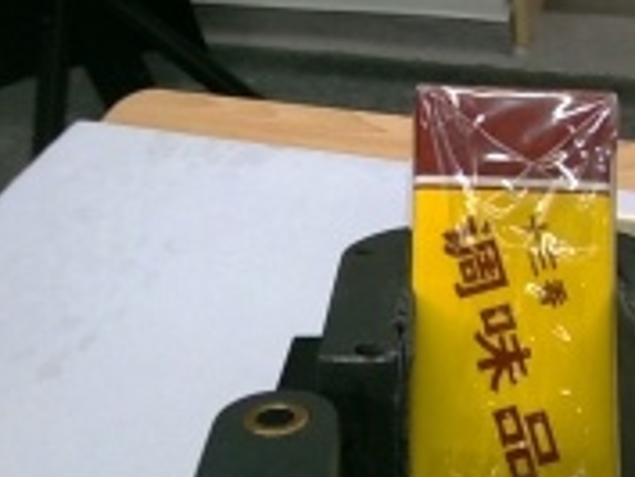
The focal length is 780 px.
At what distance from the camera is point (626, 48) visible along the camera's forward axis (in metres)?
1.443

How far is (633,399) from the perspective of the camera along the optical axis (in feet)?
0.264

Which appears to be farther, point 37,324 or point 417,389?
point 37,324

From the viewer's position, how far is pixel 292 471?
6.4 cm

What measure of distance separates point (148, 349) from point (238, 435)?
348 mm

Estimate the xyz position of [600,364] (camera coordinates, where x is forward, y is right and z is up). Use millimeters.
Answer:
(88, 33, -15)

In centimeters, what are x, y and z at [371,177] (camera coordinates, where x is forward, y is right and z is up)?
(45.3, 3.2, 3.5)

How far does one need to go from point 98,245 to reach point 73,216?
0.034 meters

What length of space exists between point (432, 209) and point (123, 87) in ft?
5.061

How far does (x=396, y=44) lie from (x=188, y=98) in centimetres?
107.8

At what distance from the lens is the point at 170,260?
447mm

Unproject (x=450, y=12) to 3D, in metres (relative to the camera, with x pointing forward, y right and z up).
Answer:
(1.516, 0.264, 0.445)

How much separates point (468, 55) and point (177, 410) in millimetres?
1293

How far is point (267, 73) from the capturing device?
1.653 m

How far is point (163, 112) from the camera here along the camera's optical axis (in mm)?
575

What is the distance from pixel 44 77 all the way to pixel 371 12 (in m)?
0.624

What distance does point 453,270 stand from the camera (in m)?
0.091

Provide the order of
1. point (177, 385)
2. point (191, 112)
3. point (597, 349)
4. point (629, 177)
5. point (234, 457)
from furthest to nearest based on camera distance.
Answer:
point (191, 112), point (629, 177), point (177, 385), point (597, 349), point (234, 457)

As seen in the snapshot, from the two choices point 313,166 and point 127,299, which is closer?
point 127,299

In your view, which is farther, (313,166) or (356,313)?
(313,166)

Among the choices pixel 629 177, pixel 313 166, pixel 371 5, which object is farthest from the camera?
pixel 371 5

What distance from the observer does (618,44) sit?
1.454 m

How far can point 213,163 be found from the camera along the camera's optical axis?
0.497 metres
